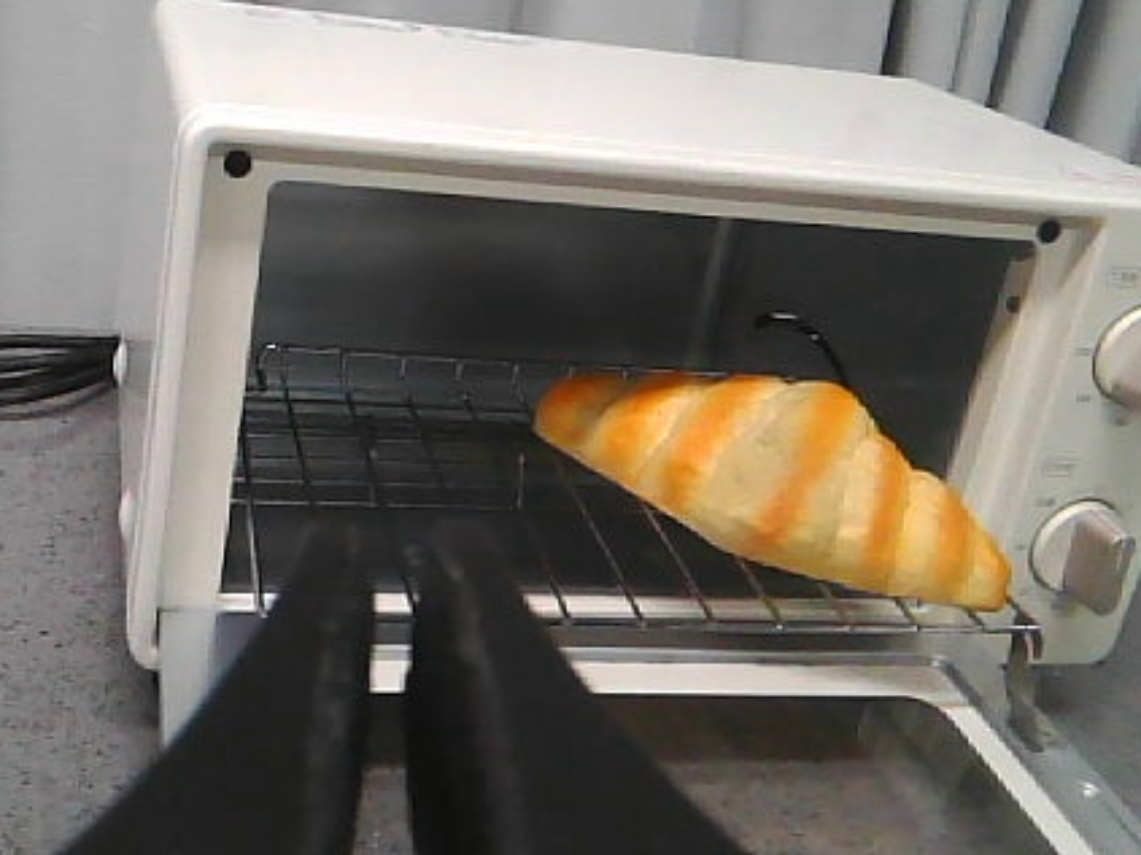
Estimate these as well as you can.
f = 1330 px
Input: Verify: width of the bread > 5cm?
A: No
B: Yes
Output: B
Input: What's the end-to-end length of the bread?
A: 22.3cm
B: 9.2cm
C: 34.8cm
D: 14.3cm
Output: D
